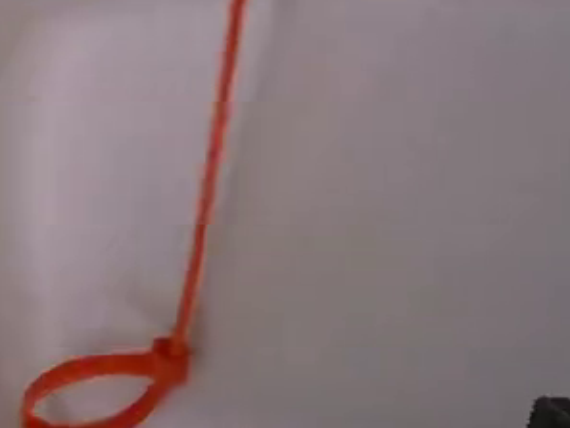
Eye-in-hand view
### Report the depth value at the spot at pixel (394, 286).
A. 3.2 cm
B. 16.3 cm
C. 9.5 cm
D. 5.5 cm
B

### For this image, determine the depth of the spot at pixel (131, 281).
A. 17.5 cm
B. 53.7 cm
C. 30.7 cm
A

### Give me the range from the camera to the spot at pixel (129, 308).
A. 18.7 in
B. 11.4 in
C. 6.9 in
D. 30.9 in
C

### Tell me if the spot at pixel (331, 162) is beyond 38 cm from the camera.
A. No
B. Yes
A

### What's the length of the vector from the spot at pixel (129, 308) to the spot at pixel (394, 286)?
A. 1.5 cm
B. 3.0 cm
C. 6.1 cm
C

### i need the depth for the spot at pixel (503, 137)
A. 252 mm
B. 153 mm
B

